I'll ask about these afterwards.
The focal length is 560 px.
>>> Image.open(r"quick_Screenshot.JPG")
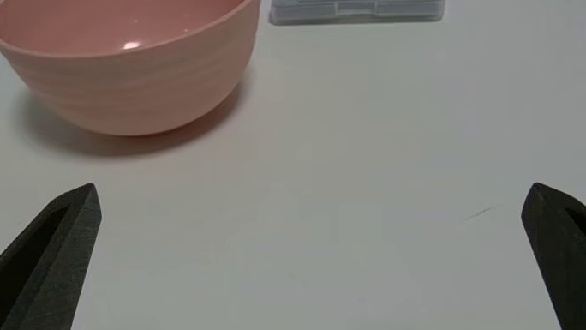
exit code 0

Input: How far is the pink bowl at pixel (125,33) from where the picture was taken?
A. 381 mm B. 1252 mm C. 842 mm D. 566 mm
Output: A.
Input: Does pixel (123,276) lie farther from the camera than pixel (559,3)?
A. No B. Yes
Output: A.
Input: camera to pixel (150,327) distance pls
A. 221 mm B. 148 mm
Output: A.
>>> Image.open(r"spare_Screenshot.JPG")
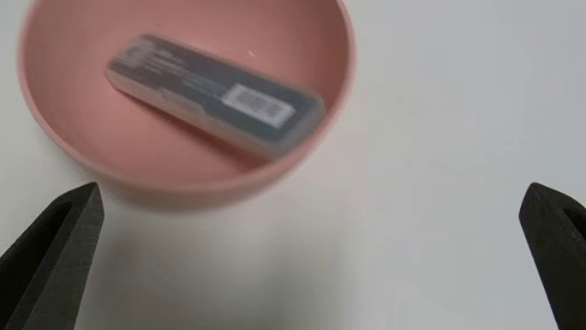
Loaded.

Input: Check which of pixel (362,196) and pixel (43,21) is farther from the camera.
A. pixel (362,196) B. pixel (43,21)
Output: A.
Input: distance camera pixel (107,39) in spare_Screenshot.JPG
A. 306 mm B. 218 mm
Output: A.
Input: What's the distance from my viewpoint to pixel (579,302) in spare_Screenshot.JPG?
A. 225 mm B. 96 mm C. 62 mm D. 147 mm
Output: B.
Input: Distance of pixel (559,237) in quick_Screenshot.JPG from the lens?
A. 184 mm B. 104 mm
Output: B.
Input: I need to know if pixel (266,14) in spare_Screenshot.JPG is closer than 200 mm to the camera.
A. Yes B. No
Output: B.
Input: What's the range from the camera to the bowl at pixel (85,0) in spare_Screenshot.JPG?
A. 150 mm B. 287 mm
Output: B.
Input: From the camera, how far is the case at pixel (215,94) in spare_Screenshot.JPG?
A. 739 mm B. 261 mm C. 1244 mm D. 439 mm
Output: B.
